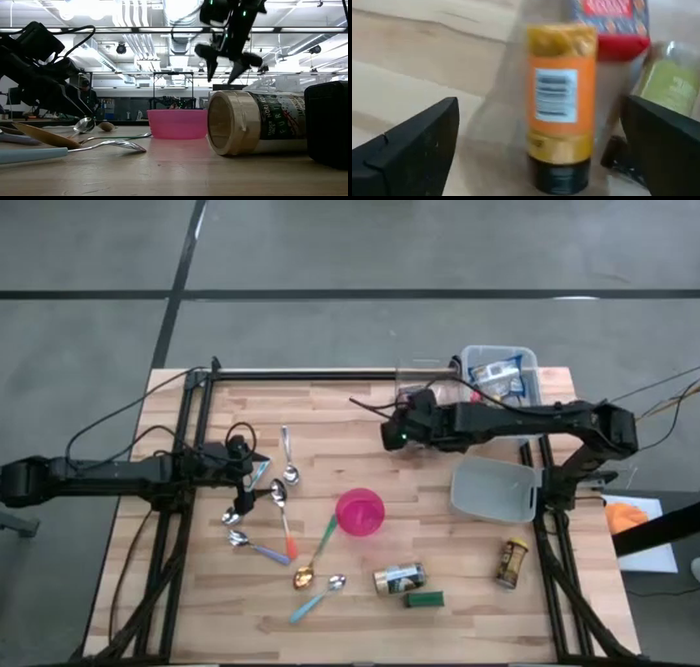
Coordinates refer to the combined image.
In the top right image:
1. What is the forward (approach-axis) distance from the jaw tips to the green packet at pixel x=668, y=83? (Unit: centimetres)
9.2 centimetres.
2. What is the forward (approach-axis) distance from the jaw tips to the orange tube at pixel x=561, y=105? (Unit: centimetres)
6.4 centimetres.
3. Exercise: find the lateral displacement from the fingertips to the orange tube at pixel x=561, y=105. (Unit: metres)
Right 0.016 metres.
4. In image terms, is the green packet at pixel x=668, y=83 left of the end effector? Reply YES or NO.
NO.
